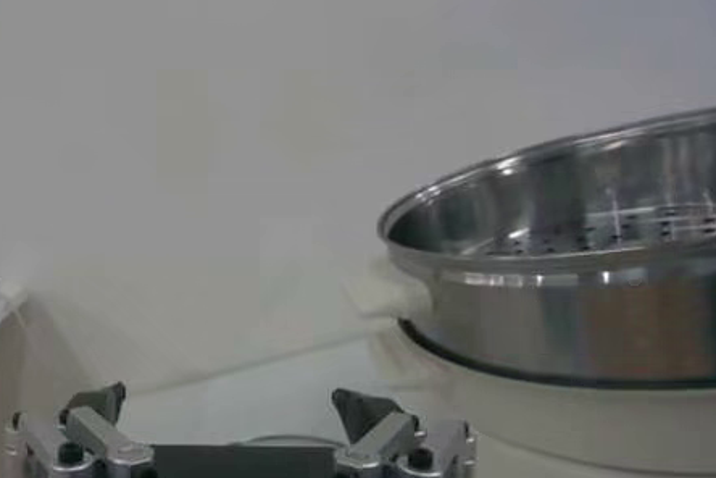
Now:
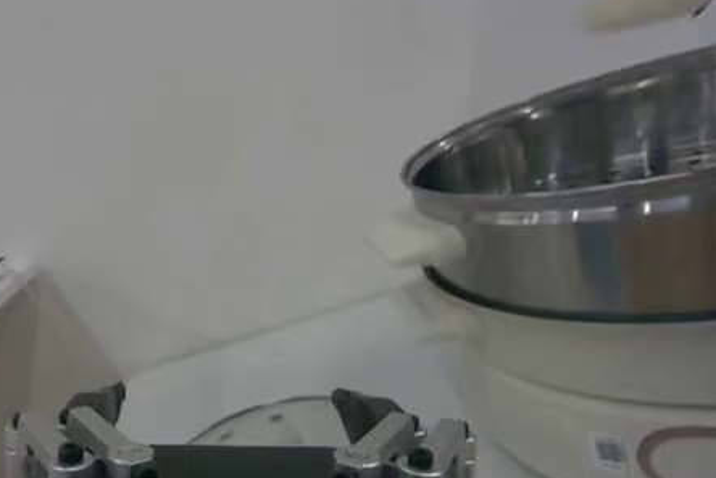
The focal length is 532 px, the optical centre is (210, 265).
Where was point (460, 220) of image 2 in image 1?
[429, 276]
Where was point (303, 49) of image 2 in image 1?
[297, 93]
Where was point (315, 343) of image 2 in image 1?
[299, 380]
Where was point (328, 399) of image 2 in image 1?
[307, 439]
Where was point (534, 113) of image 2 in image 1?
[508, 169]
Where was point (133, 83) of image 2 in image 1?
[130, 118]
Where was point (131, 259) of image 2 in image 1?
[122, 288]
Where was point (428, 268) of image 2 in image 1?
[400, 320]
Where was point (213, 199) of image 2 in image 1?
[205, 234]
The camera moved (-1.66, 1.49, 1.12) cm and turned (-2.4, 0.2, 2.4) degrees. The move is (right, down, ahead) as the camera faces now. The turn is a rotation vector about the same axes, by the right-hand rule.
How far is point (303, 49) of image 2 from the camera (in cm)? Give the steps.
Match in image 1: (297, 93)
Lens distortion: small
With the camera's turn undone = (297, 93) rotated by (2.4, -0.2, -2.4) degrees = (289, 65)
Parallax in y = 65 - 49 = 16 px
Pixels from centre = 65 - 265 = -200 px
Depth = (focal length * move down - pixels from centre * move ahead) / parallax = (532 * 1.49 - (-200) * 1.12) / 16 = (792.68 - (-224)) / 16 = 1016.68 / 16 = 63.5 cm
